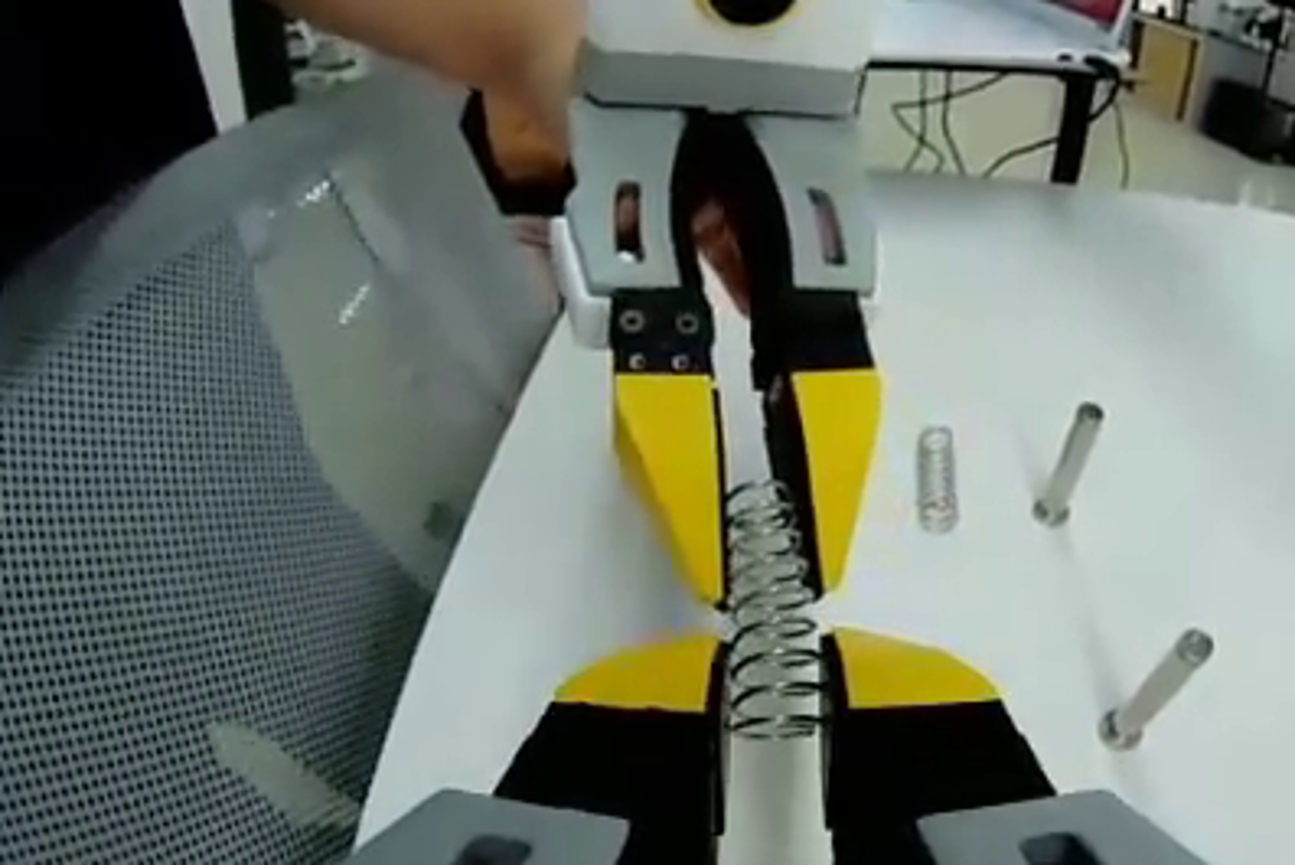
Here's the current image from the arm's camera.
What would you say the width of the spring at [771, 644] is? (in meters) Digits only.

0.016

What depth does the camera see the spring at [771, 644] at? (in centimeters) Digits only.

12.2

